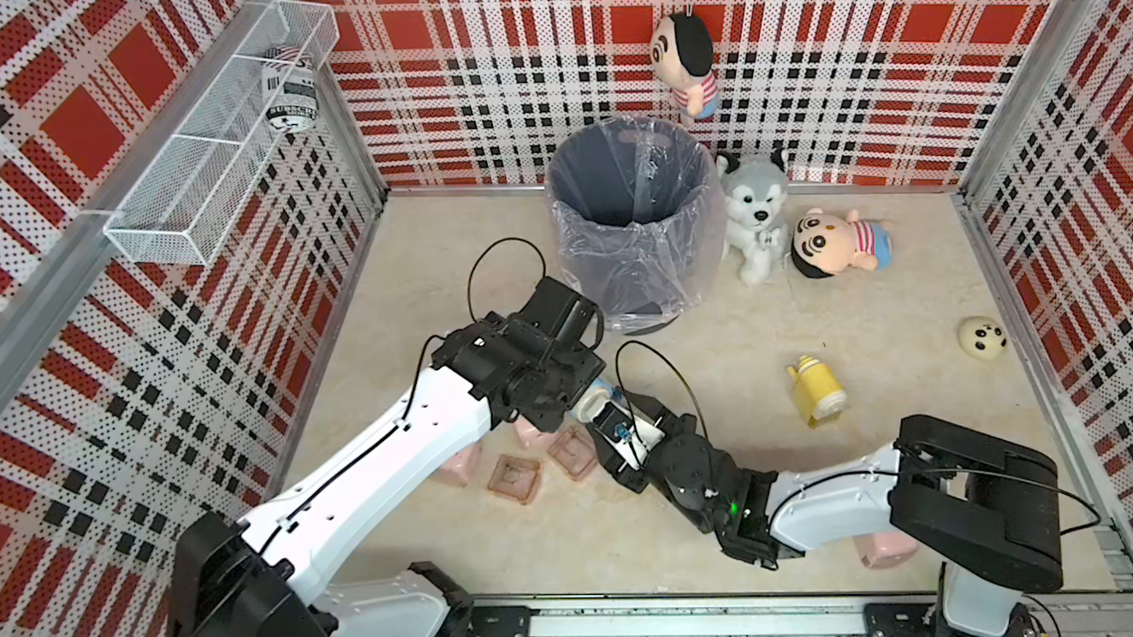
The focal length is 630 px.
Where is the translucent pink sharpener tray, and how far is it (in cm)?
(517, 479), 87.9 cm
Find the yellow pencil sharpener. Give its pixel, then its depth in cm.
(820, 394), 88.2 cm
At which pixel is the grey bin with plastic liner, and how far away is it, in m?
(637, 205), 0.990 m
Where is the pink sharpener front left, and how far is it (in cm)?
(459, 469), 82.4 cm
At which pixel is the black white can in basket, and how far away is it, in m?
(291, 91), 0.789 m
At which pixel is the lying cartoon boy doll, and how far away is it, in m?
(825, 245), 1.042 m
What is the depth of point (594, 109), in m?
1.159
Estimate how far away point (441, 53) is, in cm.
104.7
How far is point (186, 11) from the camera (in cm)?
77.2
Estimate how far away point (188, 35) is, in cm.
77.7
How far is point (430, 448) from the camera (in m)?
0.489
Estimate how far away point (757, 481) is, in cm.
67.4
